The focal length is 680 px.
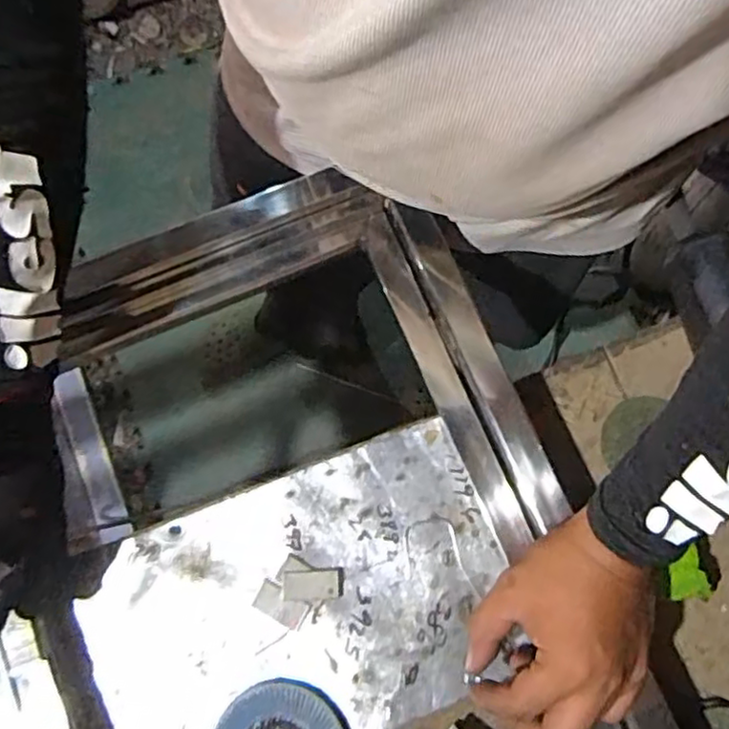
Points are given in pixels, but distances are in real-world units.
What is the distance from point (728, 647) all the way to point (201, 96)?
1.499 m

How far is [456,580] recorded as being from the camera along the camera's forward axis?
496 millimetres

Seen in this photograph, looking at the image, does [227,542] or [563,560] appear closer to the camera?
[563,560]

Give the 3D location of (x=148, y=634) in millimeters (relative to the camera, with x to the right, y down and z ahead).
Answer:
(-153, 195, 510)

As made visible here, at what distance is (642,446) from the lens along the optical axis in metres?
0.379

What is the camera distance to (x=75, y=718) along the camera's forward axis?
48.0cm

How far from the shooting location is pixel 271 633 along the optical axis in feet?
1.635

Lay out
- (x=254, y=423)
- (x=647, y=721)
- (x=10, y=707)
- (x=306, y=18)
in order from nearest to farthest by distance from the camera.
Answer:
(x=306, y=18)
(x=647, y=721)
(x=10, y=707)
(x=254, y=423)

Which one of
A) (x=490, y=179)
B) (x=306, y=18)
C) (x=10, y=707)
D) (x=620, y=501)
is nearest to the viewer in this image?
(x=306, y=18)

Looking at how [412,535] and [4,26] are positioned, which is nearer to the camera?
[4,26]

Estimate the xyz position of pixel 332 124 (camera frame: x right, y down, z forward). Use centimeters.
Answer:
(-1.5, -12.3, 35.4)

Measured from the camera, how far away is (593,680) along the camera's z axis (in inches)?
14.60

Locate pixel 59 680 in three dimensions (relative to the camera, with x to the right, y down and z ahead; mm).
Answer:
(-203, 213, 483)

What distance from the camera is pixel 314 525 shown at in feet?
1.690

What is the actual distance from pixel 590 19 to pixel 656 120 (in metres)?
0.073

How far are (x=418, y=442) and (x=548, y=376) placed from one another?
0.116m

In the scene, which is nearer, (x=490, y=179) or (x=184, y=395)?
(x=490, y=179)

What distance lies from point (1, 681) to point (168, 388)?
0.906 metres

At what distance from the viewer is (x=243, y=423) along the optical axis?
1.323m

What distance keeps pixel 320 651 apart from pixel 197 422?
901 mm

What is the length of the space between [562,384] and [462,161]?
0.247 meters

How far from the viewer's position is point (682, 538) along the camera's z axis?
370 mm

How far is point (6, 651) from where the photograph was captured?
47.1 centimetres
